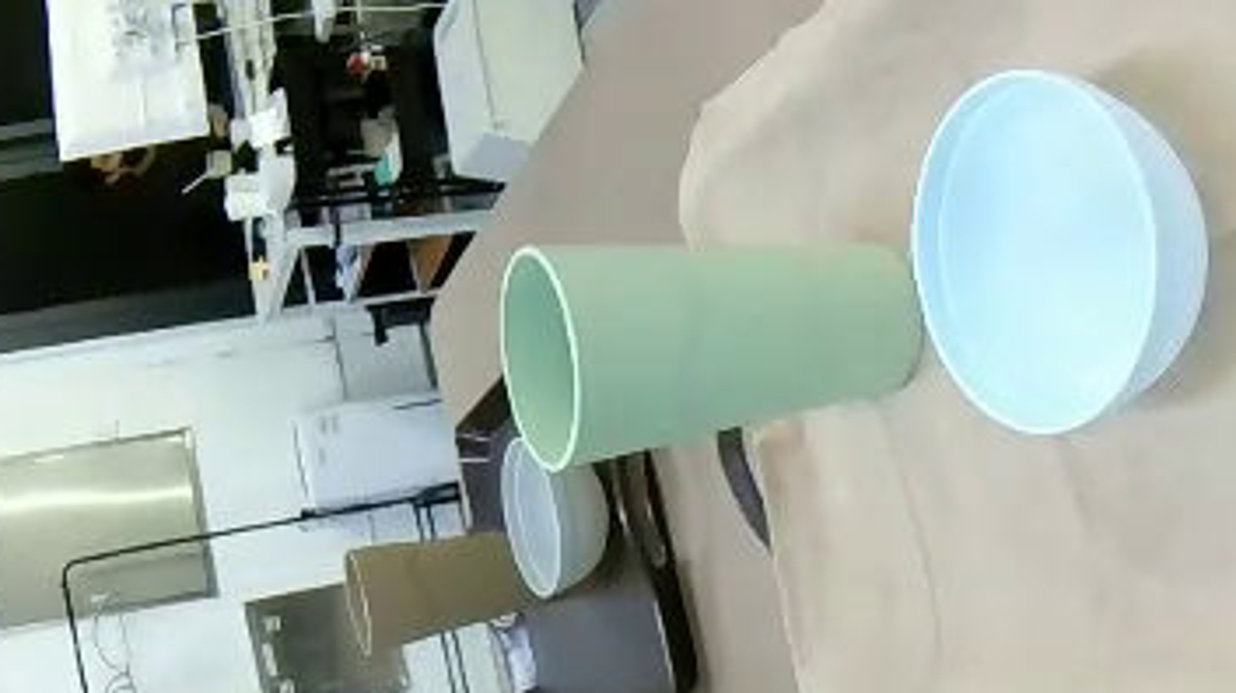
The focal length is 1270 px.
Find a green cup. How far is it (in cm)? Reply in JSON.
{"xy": [712, 348], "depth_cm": 46.3}
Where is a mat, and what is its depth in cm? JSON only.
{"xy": [1185, 544], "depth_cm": 39.0}
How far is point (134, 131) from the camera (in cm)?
337.6
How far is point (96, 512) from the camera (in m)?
4.513
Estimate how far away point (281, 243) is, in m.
3.600
